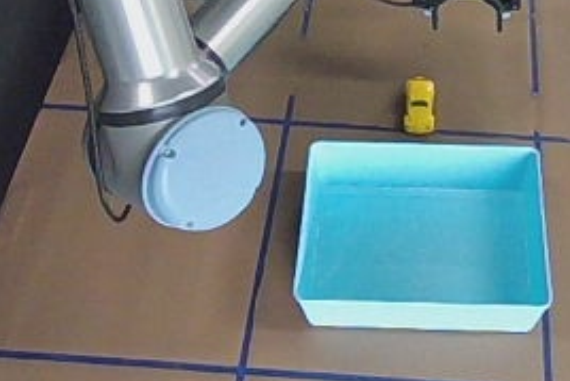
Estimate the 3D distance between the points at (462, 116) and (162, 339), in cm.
56.4
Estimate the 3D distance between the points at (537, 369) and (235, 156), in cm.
53.8
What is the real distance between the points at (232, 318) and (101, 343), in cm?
17.5
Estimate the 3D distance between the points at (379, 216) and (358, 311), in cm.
18.3
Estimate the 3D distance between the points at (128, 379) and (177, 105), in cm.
50.3
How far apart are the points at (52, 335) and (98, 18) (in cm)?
57.2
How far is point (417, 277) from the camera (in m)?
1.093
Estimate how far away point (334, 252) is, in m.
1.116
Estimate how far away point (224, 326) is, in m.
1.056
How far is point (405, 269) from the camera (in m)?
1.098
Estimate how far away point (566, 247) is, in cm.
112.6
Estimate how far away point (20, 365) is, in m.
1.028
